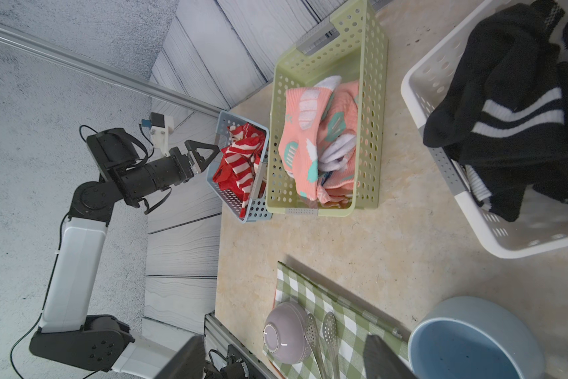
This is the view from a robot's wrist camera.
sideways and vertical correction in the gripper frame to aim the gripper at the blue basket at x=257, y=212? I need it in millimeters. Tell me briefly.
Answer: Go 71 millimetres left and 153 millimetres down.
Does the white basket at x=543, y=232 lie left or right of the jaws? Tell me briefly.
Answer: Pretty sure it's right.
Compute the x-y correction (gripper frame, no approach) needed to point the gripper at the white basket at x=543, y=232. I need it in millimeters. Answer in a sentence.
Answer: It's 259 millimetres right and 29 millimetres down in the gripper's frame.
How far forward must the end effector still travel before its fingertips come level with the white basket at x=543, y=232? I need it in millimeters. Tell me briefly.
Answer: Roughly 133 millimetres ahead of the tips.
